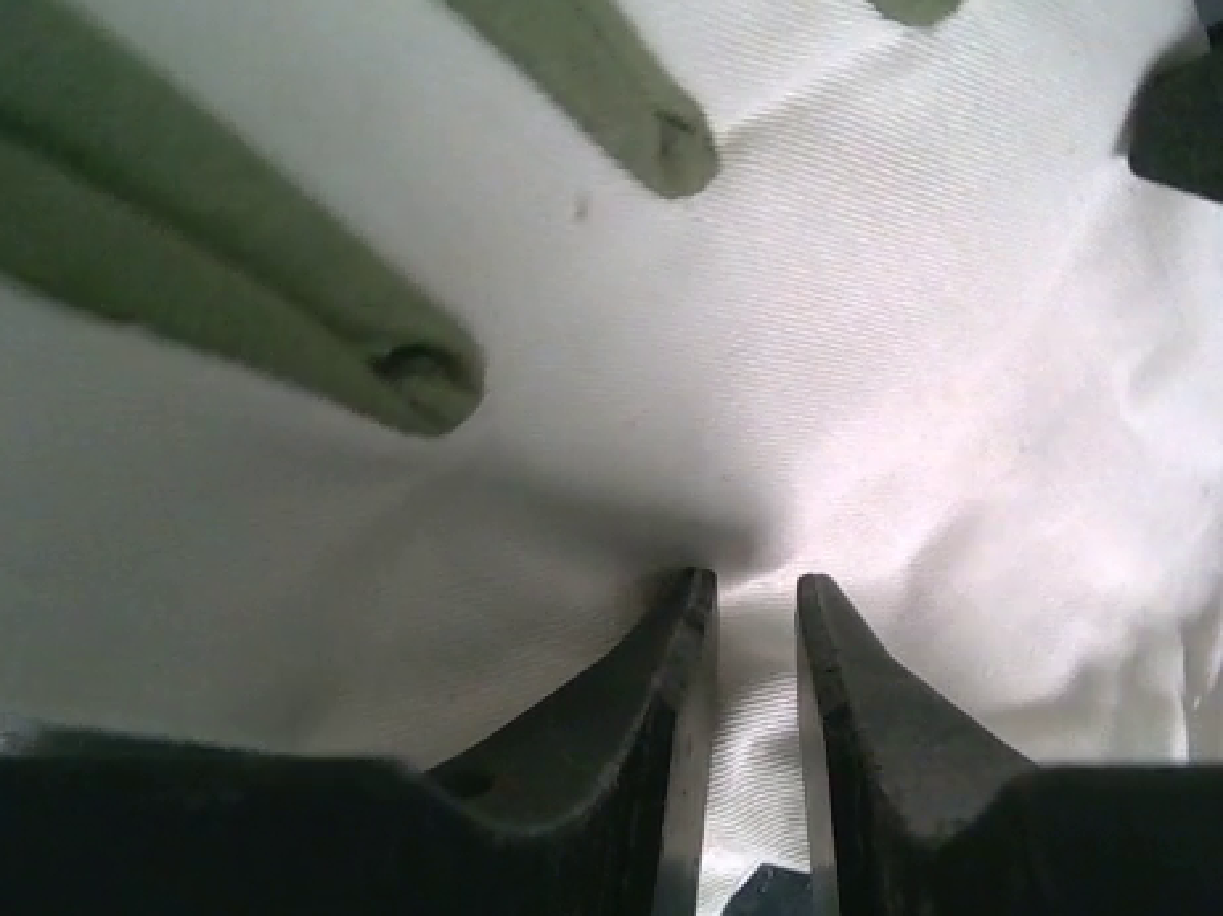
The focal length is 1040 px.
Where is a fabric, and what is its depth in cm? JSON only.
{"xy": [86, 183], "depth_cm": 8.6}
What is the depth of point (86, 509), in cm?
9.5
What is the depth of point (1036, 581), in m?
0.186
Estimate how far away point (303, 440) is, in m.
0.104
